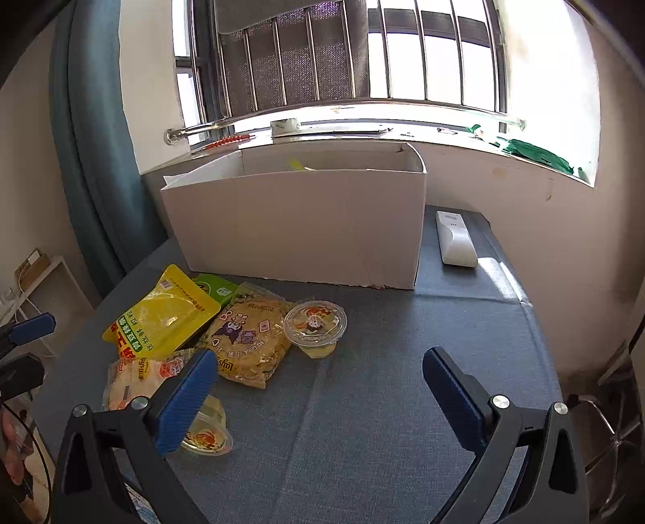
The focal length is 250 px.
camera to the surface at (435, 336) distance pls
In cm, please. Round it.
~19 centimetres
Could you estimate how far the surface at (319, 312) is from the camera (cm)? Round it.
~19 centimetres
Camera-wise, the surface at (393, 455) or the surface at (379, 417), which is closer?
the surface at (393, 455)
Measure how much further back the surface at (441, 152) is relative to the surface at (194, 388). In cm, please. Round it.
~27 centimetres
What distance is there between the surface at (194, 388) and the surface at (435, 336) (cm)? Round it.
~18 centimetres
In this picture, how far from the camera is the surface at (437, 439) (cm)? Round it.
~12 centimetres
